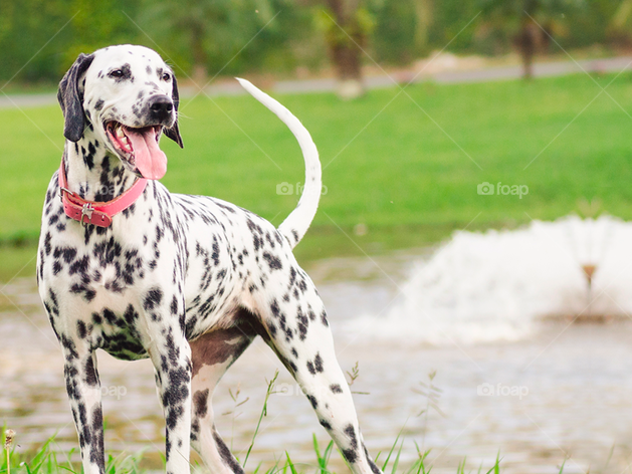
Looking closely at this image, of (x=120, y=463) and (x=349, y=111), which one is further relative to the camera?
(x=349, y=111)

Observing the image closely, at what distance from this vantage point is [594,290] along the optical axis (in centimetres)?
1053

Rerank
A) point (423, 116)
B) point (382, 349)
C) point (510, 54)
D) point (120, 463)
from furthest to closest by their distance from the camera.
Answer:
1. point (510, 54)
2. point (423, 116)
3. point (382, 349)
4. point (120, 463)

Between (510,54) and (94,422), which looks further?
(510,54)

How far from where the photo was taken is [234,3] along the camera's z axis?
22.8 meters

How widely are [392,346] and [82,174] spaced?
17.1ft

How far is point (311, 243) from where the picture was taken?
533 inches

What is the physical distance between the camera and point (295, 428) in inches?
249

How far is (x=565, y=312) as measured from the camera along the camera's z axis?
1013 centimetres

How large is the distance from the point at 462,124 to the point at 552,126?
1.58 metres

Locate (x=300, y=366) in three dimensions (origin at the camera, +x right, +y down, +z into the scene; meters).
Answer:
(-0.06, 0.51, 4.20)

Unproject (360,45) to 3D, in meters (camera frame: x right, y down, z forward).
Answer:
(0.94, -4.07, 22.94)

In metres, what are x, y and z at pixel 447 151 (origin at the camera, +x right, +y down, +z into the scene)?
(2.19, -1.43, 18.00)

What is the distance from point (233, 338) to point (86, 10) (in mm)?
22447

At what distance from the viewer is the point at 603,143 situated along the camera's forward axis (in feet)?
59.2

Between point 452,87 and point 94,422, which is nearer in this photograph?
point 94,422

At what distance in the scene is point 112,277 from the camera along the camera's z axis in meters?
3.61

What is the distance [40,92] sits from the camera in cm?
2498

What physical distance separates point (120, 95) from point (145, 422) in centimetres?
346

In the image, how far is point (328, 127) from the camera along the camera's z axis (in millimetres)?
19622

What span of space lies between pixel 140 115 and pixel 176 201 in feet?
2.38

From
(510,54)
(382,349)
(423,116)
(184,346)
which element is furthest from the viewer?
(510,54)

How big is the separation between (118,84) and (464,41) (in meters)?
22.4
